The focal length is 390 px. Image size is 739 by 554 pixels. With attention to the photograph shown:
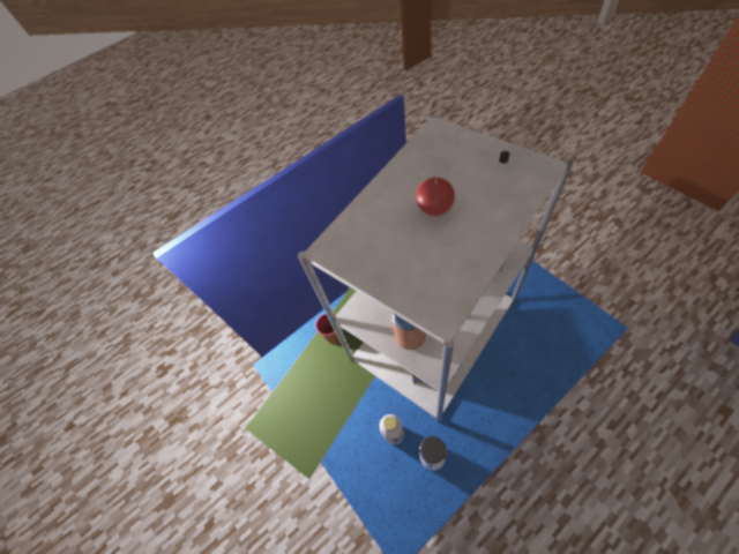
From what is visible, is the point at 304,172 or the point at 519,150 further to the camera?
the point at 304,172

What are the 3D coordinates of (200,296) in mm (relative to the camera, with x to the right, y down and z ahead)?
(-532, 60, 1214)

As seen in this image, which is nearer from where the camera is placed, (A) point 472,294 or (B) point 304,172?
(A) point 472,294

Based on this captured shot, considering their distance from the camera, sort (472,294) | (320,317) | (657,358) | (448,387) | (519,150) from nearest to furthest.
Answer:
1. (472,294)
2. (519,150)
3. (448,387)
4. (320,317)
5. (657,358)

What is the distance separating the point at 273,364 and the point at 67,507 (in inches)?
51.79

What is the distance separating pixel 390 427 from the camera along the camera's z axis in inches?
34.76

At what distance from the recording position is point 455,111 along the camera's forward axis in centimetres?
266.2

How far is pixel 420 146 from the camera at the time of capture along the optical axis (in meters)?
0.78

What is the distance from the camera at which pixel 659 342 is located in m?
1.69

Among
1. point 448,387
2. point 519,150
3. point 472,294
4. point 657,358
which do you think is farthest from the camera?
point 657,358

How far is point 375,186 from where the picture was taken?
0.74m

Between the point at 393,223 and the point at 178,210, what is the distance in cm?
223.7

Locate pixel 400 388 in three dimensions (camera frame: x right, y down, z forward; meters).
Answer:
(0.084, 0.305, 1.057)

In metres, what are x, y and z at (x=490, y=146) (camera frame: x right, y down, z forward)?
(0.236, -0.256, 0.755)

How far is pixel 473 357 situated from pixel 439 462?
0.33 metres

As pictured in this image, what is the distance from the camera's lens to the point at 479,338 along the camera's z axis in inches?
43.37

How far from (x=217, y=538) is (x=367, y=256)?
4.860 ft

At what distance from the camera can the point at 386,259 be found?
25.46 inches

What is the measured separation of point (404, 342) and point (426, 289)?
0.725 feet

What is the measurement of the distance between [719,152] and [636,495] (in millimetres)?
1596

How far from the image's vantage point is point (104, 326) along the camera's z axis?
2096mm

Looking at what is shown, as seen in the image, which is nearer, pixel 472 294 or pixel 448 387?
pixel 472 294

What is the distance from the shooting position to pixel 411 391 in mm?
1048
